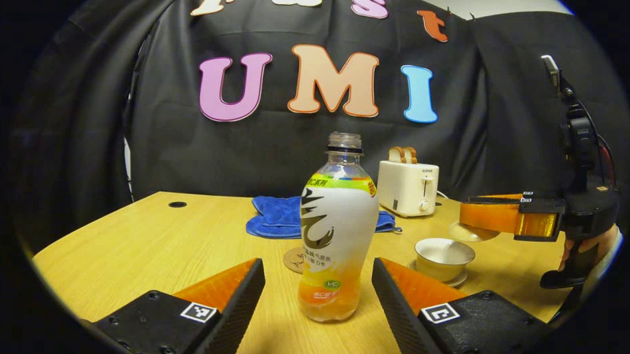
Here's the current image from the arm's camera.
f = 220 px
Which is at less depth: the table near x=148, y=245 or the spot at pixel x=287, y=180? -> table near x=148, y=245
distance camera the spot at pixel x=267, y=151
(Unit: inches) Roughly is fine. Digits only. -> 31
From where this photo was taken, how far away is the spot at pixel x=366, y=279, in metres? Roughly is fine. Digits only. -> 0.28
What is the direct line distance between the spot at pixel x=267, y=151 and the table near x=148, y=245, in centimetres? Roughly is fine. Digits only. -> 56
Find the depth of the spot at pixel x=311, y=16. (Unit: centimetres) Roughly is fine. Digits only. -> 65
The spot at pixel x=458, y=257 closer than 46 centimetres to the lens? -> yes
